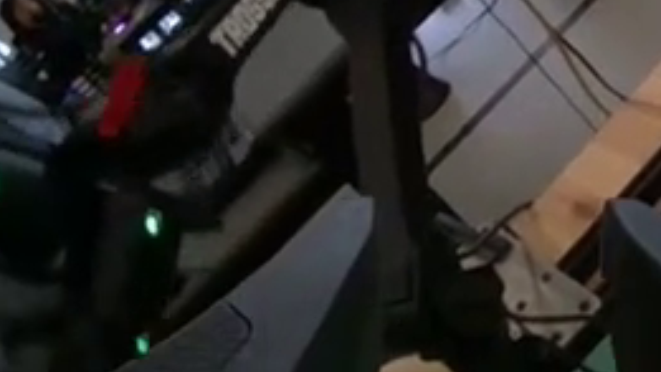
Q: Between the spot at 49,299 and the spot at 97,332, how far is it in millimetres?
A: Looks like 27 mm.
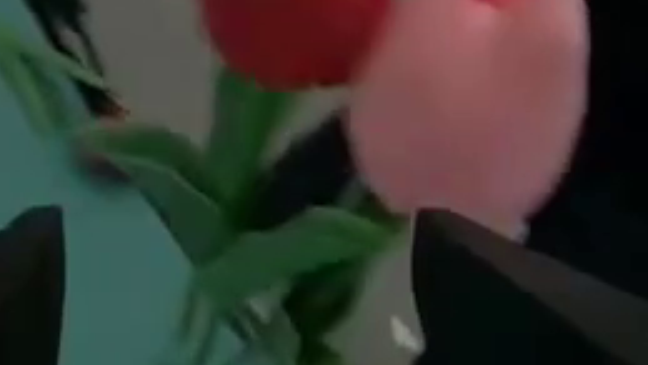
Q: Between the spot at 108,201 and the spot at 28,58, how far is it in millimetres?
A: Looks like 110 mm.
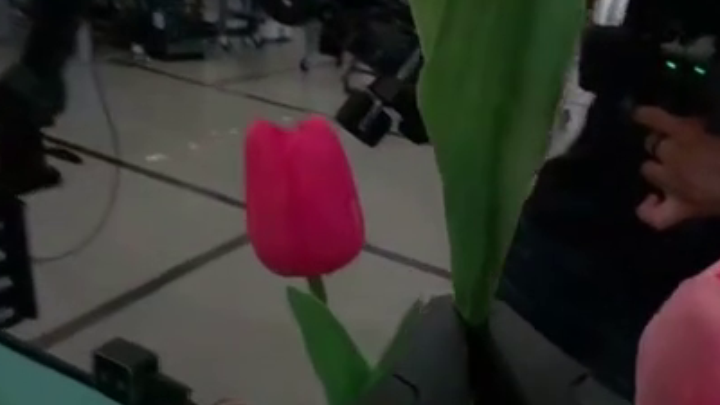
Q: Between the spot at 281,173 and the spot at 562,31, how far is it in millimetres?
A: Looks like 91 mm.
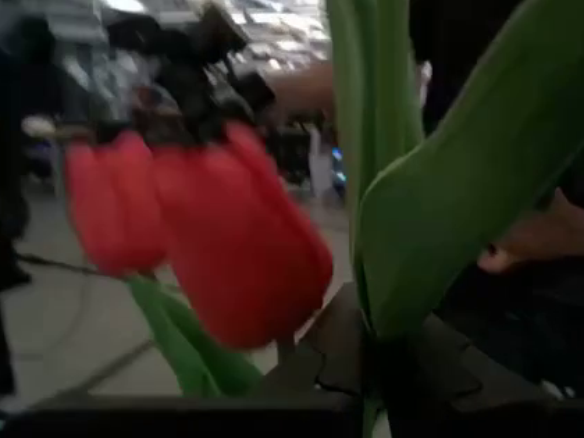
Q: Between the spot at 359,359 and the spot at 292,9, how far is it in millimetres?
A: Looks like 4772 mm.
